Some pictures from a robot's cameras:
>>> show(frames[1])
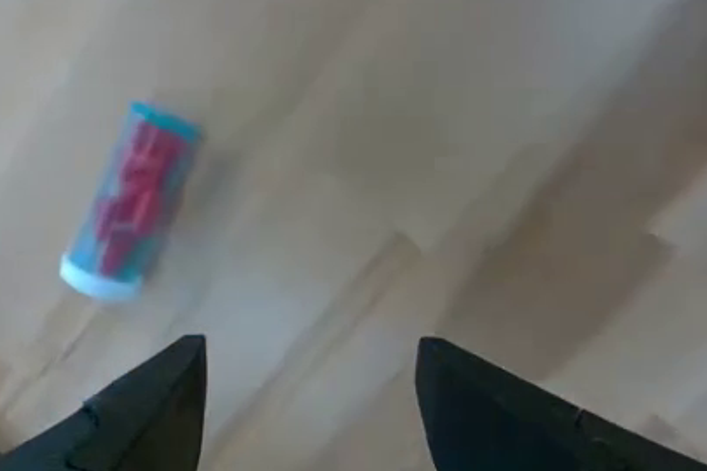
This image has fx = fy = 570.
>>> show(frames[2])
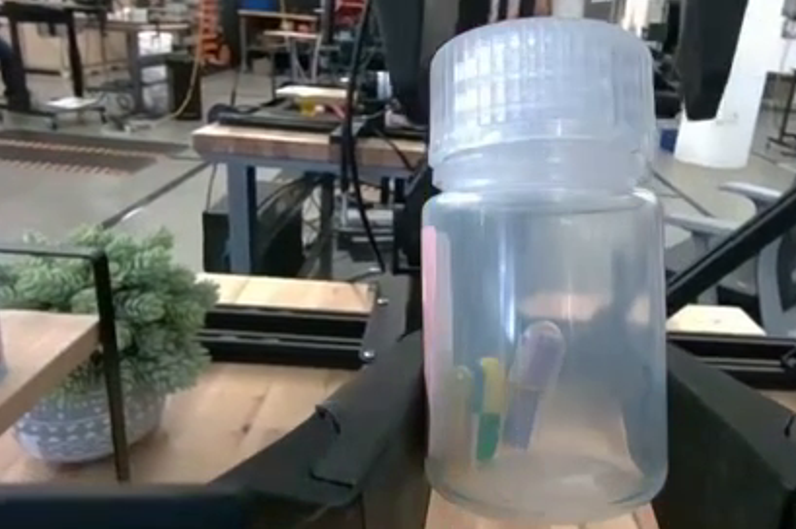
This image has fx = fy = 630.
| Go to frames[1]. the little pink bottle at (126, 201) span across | 0.03 meters |
